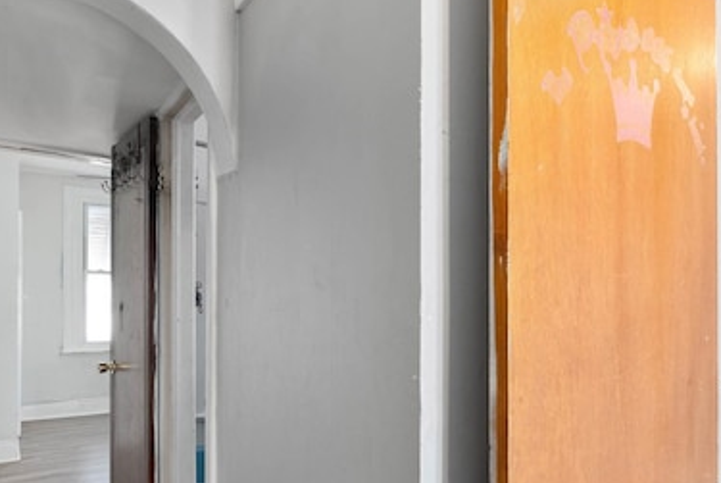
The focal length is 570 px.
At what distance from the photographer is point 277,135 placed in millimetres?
1462

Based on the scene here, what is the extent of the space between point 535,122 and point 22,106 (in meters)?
2.72

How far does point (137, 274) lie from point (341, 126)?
173 cm

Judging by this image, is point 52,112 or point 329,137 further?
point 52,112

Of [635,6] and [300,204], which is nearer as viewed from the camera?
[635,6]

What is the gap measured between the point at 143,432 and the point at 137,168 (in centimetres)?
119

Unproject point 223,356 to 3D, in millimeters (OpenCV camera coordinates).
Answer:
(-415, 356, 1716)

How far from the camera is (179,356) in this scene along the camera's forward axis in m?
2.43

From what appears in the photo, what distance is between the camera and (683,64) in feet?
3.80

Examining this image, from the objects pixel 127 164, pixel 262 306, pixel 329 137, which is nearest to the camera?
pixel 329 137

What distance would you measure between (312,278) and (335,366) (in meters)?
0.21

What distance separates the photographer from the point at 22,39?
212cm

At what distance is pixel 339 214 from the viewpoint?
119cm

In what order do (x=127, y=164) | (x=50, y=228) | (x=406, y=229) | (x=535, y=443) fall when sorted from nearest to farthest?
(x=535, y=443), (x=406, y=229), (x=127, y=164), (x=50, y=228)

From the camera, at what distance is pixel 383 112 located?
1061 millimetres

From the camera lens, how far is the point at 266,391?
4.77 ft

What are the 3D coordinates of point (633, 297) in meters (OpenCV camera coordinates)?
(0.49, 0.10, 0.99)

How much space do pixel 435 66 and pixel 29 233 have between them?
6.03 metres

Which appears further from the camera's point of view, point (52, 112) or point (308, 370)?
point (52, 112)

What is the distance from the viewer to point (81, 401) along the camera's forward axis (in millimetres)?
5996

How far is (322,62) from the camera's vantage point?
1286 millimetres

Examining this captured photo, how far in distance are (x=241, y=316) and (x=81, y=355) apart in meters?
5.24

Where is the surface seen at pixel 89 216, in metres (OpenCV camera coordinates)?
(-2.86, -0.24, 6.13)
